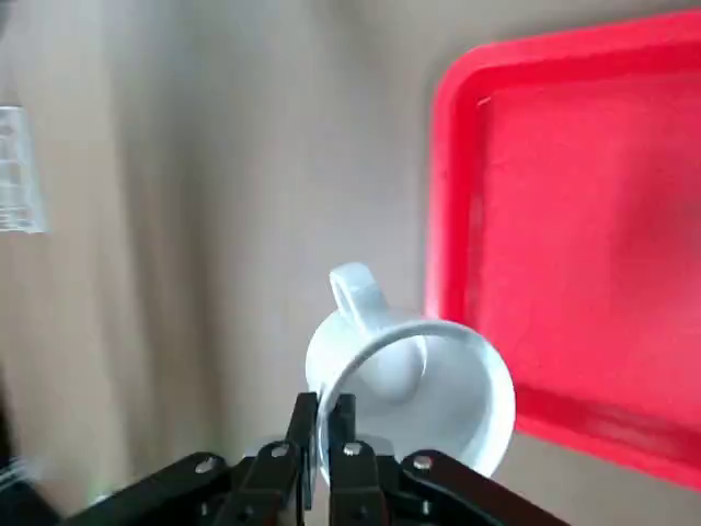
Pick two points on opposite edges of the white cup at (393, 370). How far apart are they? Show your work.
Real size ≈ 7.6 cm
Edge pixels: (306, 372), (505, 368)
Apparent size = √((505 - 306)² + (372 - 368)²) = 199 px
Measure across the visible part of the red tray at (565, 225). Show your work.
Real size ≈ 26.2 cm
Edge pixels: (563, 33), (563, 444)
Apparent size = 444 - 33 = 411 px
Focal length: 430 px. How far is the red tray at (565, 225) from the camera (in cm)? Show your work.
Distance from the camera = focal length × real size / apparent size = 430 × 26.2 / 411 = 27.4 cm
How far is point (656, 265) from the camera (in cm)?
26.1
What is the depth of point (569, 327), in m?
0.296
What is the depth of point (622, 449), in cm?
27.2
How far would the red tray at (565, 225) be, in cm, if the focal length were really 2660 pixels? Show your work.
Distance from the camera = focal length × real size / apparent size = 2660 × 26.2 / 411 = 169.6 cm
